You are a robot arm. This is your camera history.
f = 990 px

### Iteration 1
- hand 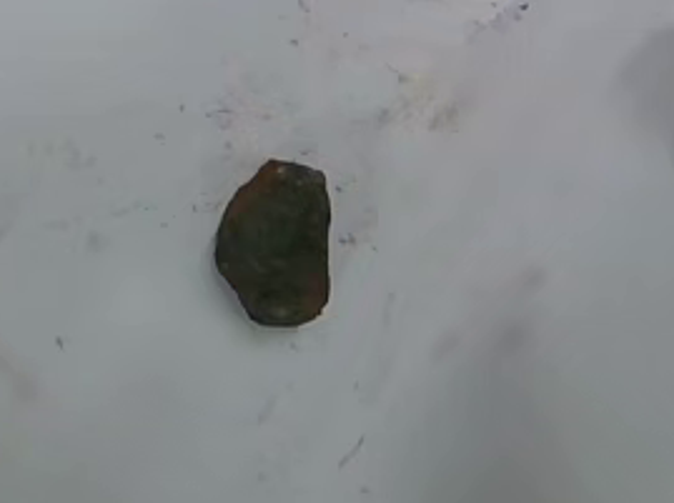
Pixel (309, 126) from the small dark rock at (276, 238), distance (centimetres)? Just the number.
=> 2.6

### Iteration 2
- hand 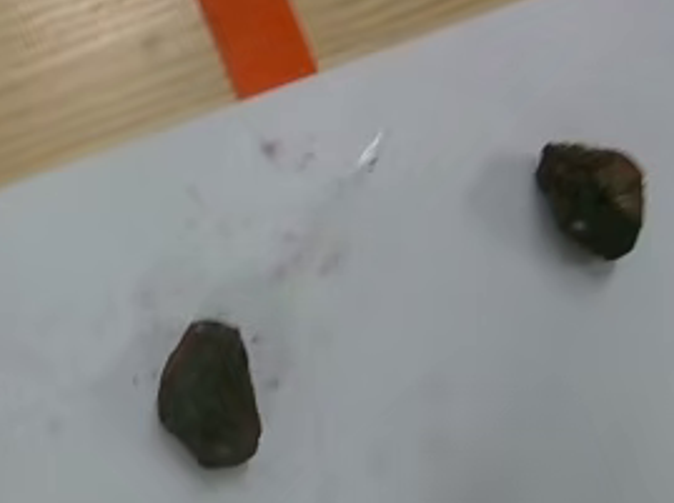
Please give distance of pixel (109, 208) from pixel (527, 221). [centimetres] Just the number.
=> 9.5
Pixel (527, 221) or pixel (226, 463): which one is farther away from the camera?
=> pixel (527, 221)
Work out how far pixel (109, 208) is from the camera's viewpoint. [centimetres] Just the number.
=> 20.7
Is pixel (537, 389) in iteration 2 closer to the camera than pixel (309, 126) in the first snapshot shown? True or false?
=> False
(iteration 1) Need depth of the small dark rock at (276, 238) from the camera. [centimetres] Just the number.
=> 16.5
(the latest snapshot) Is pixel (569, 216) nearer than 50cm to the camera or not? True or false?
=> True
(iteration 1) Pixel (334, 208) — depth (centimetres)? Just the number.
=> 18.2
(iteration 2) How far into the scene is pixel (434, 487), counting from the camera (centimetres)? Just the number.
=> 21.8
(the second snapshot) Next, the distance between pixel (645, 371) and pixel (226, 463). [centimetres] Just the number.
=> 10.1
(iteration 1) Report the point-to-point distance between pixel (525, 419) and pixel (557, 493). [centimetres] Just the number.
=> 1.8
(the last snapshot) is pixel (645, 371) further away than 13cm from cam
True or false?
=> True
